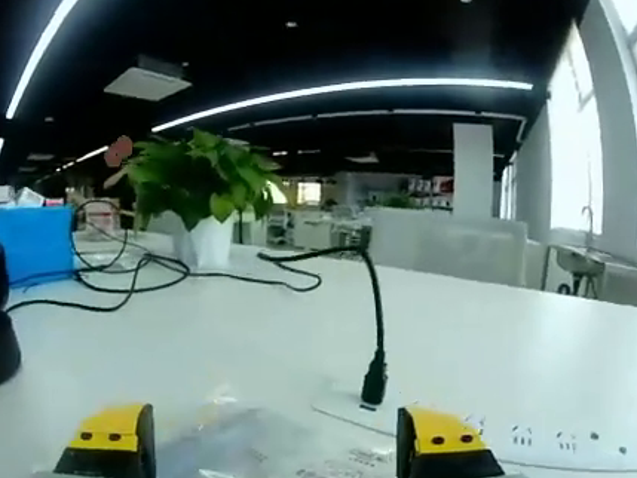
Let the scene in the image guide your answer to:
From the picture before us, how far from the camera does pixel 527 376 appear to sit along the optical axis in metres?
0.248

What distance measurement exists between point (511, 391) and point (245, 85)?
442.5 centimetres

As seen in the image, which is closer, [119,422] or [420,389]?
[119,422]

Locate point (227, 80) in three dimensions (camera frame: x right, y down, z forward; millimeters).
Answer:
(-1152, -2135, 3708)

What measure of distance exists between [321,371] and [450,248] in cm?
65.4

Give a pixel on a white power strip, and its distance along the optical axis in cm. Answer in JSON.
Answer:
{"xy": [508, 438], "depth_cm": 16.3}

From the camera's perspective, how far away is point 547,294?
569 millimetres

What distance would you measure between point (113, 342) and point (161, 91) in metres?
4.268

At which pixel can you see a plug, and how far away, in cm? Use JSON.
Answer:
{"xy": [374, 379], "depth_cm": 21.4}

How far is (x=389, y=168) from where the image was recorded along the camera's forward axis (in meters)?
5.283

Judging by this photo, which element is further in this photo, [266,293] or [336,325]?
[266,293]

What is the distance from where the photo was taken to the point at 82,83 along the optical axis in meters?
2.993

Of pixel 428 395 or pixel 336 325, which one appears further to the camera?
pixel 336 325

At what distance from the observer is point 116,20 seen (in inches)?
79.01

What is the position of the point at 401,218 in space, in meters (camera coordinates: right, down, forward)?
(0.241, -0.060, 0.893)

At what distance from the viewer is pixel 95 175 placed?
501.1cm

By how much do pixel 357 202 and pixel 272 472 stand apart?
17.539ft

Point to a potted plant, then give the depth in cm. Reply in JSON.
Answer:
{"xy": [204, 184], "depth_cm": 59.0}

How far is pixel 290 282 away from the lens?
57.8cm

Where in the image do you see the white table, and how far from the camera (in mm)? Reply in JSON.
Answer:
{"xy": [241, 340], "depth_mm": 320}

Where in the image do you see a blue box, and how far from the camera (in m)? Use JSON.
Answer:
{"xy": [25, 244], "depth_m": 0.379}

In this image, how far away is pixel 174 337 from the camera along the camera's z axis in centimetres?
30.7
